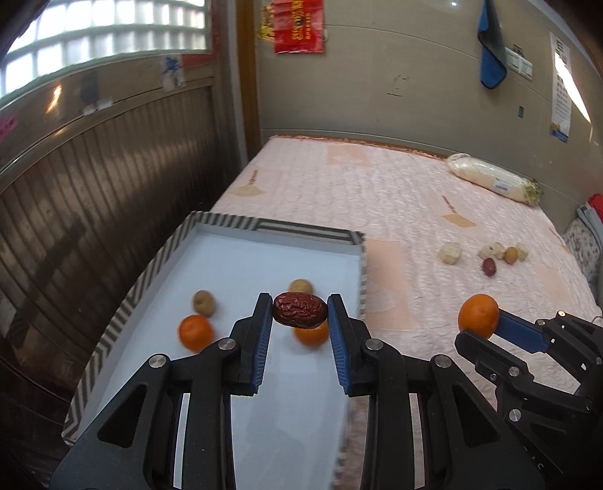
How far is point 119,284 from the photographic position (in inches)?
11.93

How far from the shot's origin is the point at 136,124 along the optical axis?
284 mm

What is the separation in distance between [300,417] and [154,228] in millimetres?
411

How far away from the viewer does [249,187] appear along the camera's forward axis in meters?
0.402

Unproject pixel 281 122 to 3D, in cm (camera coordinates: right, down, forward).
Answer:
(-5.9, -43.5, 73.6)

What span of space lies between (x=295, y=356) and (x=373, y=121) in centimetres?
76.0

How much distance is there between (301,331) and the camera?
17.7 cm

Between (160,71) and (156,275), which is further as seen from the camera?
(160,71)

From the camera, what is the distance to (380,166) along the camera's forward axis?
0.478 metres

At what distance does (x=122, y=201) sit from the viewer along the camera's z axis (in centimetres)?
29.7

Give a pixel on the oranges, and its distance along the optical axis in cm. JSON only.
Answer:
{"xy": [196, 332], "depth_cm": 17.1}

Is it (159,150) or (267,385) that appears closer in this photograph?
(267,385)

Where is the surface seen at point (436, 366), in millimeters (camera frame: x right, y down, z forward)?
(48, 42, 62)

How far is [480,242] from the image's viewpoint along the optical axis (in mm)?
295

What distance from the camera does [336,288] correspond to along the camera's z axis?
23.9 centimetres

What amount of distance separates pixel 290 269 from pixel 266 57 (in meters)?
0.727

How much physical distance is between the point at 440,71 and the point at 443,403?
0.878 metres

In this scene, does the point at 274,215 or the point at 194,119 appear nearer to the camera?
the point at 274,215
